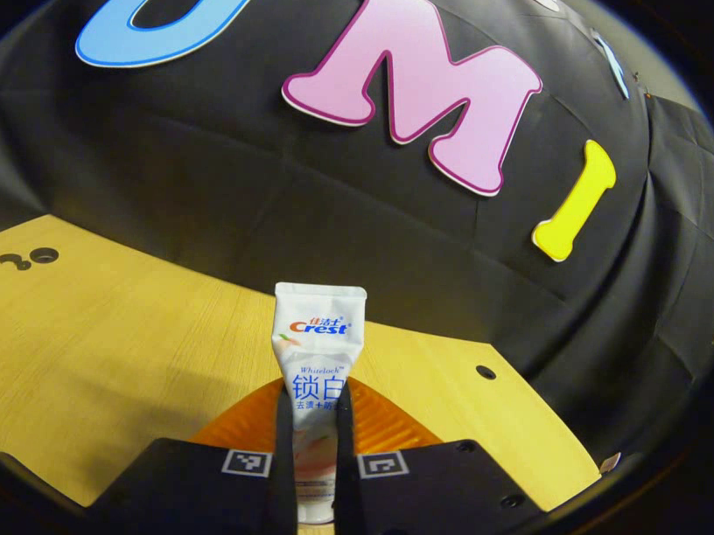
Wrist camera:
Q: Need depth of the white toothpaste tube at x=317, y=346 from the camera.
A: 130 mm
Q: Assess if point x=432, y=201 is at a larger distance from the camera than point x=293, y=85. (yes/no)
A: Yes
Q: Quick check: how far is the white toothpaste tube at x=317, y=346 from point x=464, y=164?
A: 357 mm
Q: What's the camera depth reading for point x=464, y=164?
A: 360 mm
Q: Looking at this photo, what's the depth of point x=302, y=173?
A: 346 mm
Q: Of point x=232, y=244 and point x=492, y=363, which sits deeper in the scene?
A: Point x=492, y=363
Q: Find out if point x=489, y=394 is farther than 200 mm from the camera
(yes/no)
A: Yes
